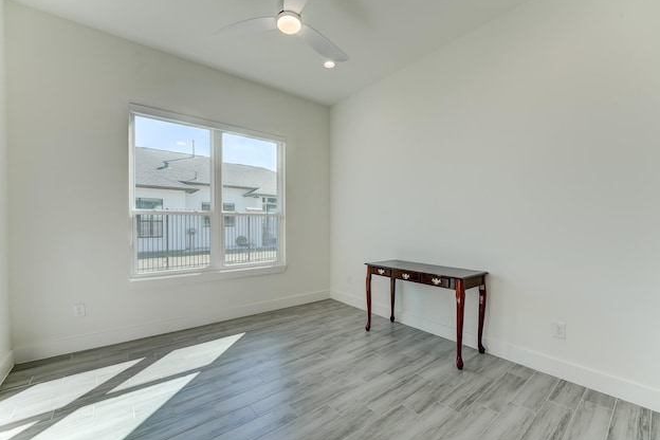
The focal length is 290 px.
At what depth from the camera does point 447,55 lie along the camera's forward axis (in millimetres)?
3015

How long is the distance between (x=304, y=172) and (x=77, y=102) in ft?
8.39

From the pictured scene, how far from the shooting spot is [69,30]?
8.72 ft

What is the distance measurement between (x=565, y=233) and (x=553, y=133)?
2.59ft

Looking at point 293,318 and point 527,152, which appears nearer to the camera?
point 527,152

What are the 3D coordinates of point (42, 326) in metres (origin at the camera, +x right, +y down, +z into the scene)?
(-2.52, 0.93, 2.56)

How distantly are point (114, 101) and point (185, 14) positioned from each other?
1099 mm

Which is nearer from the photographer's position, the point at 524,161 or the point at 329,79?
the point at 524,161

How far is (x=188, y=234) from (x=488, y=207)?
10.4ft

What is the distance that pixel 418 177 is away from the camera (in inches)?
131

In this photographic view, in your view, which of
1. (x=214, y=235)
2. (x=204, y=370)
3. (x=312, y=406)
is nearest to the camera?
(x=312, y=406)

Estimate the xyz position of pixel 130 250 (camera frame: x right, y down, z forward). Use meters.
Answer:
(-2.02, 0.31, 2.96)

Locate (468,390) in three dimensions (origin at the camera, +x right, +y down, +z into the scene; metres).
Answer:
(1.00, 1.24, 2.11)

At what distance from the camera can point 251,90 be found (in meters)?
3.77

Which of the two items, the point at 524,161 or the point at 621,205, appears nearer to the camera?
the point at 621,205

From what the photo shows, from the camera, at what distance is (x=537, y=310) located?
2.41 m

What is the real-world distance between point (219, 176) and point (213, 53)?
1.32 m

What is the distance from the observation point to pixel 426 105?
3229 mm

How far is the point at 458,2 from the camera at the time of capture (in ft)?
7.92

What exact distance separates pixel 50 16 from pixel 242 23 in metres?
1.85

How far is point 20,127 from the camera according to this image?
2.48 m

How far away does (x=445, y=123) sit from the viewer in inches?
120

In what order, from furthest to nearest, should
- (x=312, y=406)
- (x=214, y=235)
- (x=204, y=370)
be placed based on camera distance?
(x=214, y=235), (x=204, y=370), (x=312, y=406)
